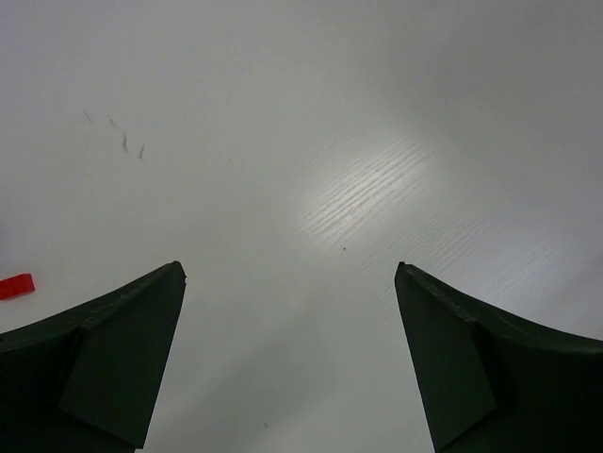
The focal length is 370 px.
Depth reading at the spot at [393, 360]? (Unit: inches) 12.6 in.
I need to know: is the spot at [185, 303] over 5 in from the camera? (yes/no) Yes.
How far away from the viewer does the spot at [225, 127] sit? (Unit: inches) 13.1 in.
If I drew a straight line from the spot at [22, 18] to the spot at [459, 77], how long would it be? (Unit: inches) 16.0 in.
Need depth of the spot at [258, 235] from the camera. (Unit: inches) 12.8 in.
